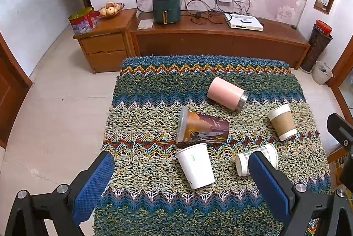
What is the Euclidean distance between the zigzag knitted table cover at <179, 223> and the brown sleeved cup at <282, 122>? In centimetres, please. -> about 34.9 cm
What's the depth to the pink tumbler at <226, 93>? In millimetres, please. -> about 424 mm
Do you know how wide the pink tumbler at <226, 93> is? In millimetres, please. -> about 64 mm
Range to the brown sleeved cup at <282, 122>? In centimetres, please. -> about 37.2 cm
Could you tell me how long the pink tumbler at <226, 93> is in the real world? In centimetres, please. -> about 10.3 cm
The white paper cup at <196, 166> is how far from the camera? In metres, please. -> about 0.315 m
